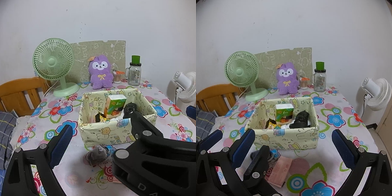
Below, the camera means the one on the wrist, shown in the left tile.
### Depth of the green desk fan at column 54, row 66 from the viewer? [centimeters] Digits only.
39.8

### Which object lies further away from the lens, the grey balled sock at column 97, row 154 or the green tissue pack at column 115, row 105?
green tissue pack

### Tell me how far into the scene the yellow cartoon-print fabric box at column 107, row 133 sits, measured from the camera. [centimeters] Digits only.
22.1

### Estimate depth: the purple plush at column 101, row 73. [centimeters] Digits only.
56.1

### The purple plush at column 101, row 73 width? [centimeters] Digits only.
14.2

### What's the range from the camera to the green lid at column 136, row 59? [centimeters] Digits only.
53.7

